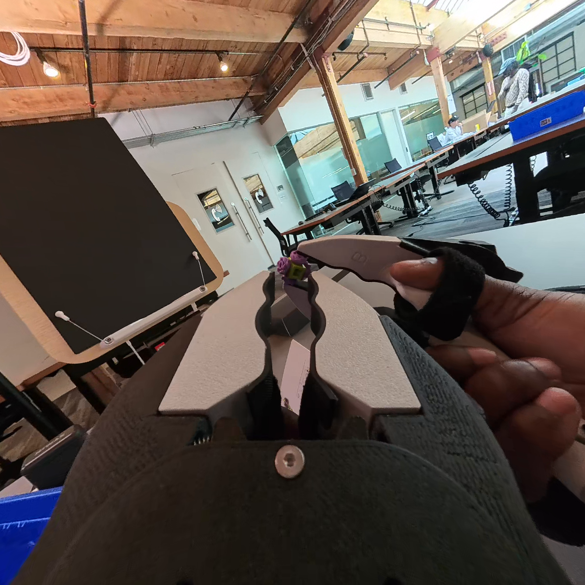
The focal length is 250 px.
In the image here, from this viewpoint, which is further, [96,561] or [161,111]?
[161,111]

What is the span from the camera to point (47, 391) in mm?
3233

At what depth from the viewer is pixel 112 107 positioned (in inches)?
134.13

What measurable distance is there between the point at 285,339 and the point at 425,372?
0.454 meters

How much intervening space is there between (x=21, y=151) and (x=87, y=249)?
0.219m

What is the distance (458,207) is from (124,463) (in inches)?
169.51

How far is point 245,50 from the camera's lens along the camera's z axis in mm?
3785

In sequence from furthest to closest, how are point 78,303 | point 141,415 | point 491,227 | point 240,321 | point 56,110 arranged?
point 56,110 > point 491,227 > point 78,303 > point 240,321 > point 141,415

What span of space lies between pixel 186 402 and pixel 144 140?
17.089 feet

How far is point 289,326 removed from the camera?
50.7 centimetres

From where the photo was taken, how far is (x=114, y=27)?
2374 millimetres

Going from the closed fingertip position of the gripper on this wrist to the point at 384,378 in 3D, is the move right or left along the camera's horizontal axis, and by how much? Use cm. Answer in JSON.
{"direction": "right", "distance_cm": 2.7}

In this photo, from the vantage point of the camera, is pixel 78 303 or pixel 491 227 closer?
pixel 78 303

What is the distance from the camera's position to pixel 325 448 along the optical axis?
51 mm

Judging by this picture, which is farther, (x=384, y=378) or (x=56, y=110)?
(x=56, y=110)

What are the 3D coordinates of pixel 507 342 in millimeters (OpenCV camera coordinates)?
(96, 22, 110)

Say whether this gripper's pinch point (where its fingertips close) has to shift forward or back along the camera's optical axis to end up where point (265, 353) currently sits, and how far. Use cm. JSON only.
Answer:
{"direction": "back", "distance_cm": 6.5}

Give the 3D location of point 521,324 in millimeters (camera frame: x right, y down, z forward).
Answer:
(100, 14, 107)

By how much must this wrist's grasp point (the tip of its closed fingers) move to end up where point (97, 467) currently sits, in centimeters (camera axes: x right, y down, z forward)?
(-4.1, 4.7, -9.2)

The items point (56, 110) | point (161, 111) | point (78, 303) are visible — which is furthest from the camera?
point (161, 111)

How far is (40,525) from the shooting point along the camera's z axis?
8.74 inches

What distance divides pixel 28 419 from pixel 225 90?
5.217 meters

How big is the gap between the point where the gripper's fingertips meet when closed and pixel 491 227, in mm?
2966

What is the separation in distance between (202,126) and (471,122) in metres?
5.271

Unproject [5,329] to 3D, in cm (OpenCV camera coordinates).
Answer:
(-375.3, 48.8, 320.7)

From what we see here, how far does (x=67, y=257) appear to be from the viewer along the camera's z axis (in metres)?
0.446

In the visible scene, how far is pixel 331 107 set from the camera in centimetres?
418.1
